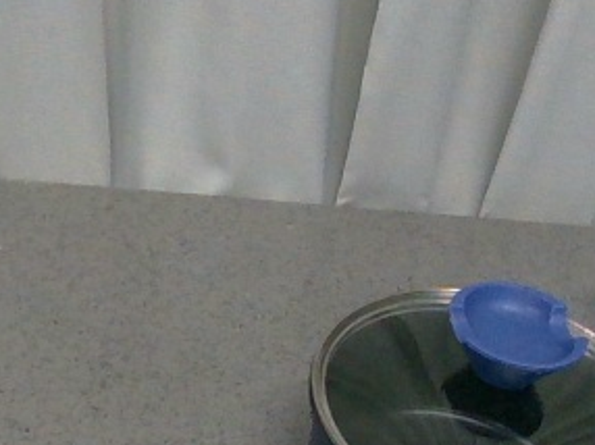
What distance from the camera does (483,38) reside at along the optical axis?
0.668 m

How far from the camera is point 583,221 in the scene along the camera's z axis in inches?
29.43

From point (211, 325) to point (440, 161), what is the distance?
26.7 centimetres

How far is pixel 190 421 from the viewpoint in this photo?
0.481m

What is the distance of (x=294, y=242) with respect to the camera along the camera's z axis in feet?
2.214

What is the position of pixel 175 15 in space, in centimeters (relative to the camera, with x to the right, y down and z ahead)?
(-9.6, -16.1, 65.5)

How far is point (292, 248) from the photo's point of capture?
2.182ft

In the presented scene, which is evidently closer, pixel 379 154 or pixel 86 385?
pixel 86 385

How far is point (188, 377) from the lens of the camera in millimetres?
516

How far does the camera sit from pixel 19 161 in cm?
70.8

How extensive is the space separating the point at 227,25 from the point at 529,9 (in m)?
0.231

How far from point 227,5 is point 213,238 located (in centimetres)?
18.1

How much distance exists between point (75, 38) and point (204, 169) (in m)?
0.153

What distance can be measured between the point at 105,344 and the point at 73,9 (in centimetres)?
27.1

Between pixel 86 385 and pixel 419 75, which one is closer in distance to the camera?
pixel 86 385

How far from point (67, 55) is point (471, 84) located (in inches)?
12.76

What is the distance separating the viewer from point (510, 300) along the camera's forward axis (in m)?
0.396

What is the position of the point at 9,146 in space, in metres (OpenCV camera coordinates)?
(-0.248, -0.065, 0.701)

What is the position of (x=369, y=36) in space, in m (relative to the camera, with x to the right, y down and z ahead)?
(0.055, -0.144, 0.664)

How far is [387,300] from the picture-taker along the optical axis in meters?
0.453
